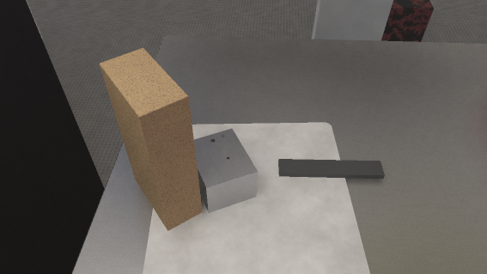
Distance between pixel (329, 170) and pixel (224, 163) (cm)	17
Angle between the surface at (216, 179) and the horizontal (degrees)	1
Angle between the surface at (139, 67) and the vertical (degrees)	90
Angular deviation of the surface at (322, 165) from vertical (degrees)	90
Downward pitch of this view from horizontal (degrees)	45
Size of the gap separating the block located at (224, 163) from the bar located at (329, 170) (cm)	5
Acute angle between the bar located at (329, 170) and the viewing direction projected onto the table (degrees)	90
